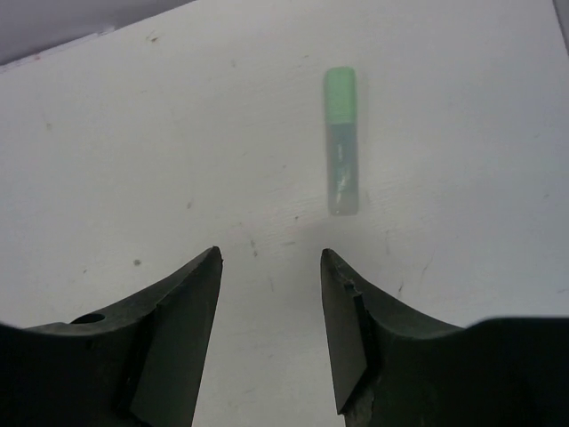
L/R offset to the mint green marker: Right 2.0 inches.
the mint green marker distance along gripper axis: 5.0 inches.
